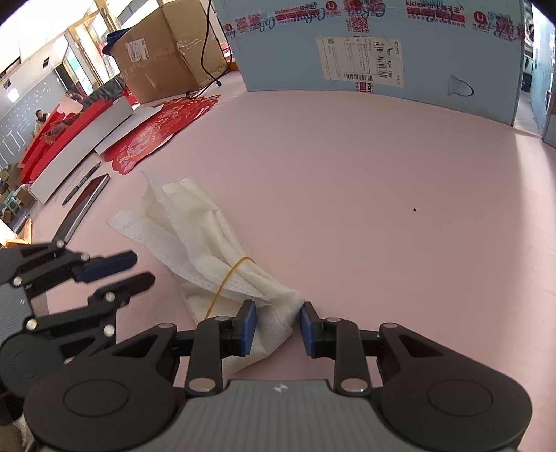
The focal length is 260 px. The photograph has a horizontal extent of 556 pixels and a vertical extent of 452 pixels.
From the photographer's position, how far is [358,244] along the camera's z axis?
0.612ft

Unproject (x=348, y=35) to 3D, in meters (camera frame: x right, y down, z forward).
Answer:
(0.095, -0.291, 0.262)

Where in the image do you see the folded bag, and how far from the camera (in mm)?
[209,250], 168 mm

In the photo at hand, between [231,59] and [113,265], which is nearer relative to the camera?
[113,265]

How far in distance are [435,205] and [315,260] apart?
0.112 metres

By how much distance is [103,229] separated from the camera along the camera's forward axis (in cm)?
30.6

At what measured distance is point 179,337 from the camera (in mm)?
87

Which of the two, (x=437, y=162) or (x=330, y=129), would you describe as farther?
(x=330, y=129)

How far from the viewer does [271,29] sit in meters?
0.306

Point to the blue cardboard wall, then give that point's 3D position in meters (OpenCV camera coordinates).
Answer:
[382,45], at (0.137, -0.268, 0.248)

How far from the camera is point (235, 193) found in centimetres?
26.1

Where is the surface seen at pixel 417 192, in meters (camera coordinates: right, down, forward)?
(0.119, -0.048, 0.199)

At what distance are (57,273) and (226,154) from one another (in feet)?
0.795

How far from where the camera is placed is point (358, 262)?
179 mm

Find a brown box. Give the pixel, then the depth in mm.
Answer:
[163,49], 486 mm

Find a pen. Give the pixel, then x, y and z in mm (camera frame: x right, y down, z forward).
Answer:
[81,183], at (-460, -148, 463)

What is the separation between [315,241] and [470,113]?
0.959ft

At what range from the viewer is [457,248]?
16.0cm

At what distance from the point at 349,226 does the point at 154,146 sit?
1.279 feet

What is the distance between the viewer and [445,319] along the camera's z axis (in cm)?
13.6

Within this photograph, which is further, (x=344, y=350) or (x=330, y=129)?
(x=330, y=129)

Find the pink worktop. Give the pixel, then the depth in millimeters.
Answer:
(365, 181), 222 millimeters
